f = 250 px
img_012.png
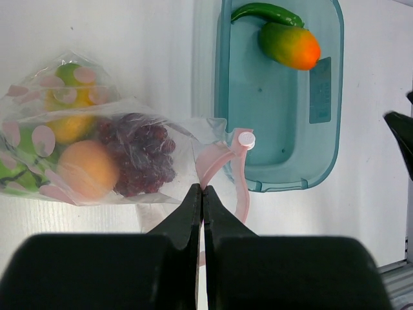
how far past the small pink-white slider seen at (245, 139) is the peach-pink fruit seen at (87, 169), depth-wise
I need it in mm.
The difference in camera distance, the peach-pink fruit seen at (87, 169) minus the small pink-white slider seen at (245, 139), is 61 millimetres.
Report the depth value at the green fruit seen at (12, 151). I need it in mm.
From the viewpoint of this photo, the green fruit seen at (12, 151) is 290 millimetres away.
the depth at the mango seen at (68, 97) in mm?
The camera sees the mango seen at (68, 97) at a depth of 317 millimetres.
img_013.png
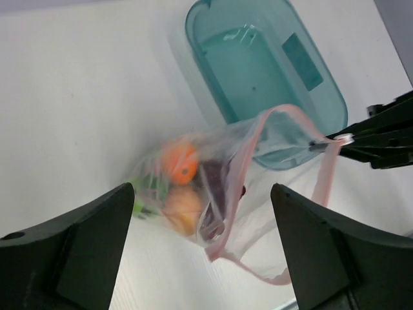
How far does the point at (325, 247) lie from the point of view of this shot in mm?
In this image, the depth of the point at (325, 247) is roughly 85 millimetres.
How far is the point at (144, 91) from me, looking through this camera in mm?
The point at (144, 91) is at a depth of 511 millimetres.
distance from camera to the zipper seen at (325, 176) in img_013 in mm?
The depth of the zipper seen at (325, 176) in img_013 is 262 millimetres.
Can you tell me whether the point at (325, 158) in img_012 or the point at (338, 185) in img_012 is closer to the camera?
Between the point at (338, 185) in img_012 and the point at (325, 158) in img_012, the nearer to the camera turns out to be the point at (325, 158) in img_012.
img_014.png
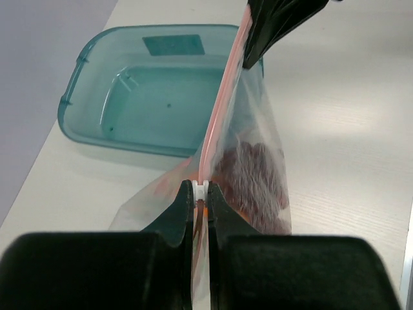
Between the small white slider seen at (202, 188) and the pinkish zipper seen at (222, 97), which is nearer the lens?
In the depth comparison of the pinkish zipper seen at (222, 97) and the small white slider seen at (202, 188), the closer one is the small white slider.
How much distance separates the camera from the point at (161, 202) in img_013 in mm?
The point at (161, 202) in img_013 has a depth from the camera of 368 millimetres.
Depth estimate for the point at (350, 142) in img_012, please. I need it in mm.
The depth of the point at (350, 142) in img_012 is 606 millimetres.
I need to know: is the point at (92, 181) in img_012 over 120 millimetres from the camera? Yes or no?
yes
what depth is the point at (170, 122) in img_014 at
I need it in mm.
In camera coordinates, the point at (170, 122) in img_014 has a depth of 504 millimetres.
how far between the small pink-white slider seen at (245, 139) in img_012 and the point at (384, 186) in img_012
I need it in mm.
The estimated distance from the point at (384, 186) in img_012 to the small pink-white slider seen at (245, 139) in img_012 is 631 millimetres.
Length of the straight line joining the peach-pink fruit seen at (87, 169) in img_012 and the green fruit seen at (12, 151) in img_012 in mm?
From the peach-pink fruit seen at (87, 169) in img_012 to the green fruit seen at (12, 151) in img_012 it is 92 millimetres.
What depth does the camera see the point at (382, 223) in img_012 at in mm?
The point at (382, 223) in img_012 lies at roughly 677 millimetres from the camera.
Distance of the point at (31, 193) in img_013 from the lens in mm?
The camera sees the point at (31, 193) in img_013 at a depth of 431 millimetres.
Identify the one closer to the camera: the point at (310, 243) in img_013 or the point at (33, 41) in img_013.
In the depth comparison of the point at (310, 243) in img_013 and the point at (33, 41) in img_013, the closer one is the point at (310, 243) in img_013.
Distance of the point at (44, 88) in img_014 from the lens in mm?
Seen from the camera, the point at (44, 88) in img_014 lies at a depth of 533 millimetres.
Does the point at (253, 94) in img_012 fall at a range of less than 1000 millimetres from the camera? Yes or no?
yes
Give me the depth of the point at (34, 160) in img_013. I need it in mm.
Relative to the camera, the point at (34, 160) in img_013 sits at a depth of 441 millimetres.
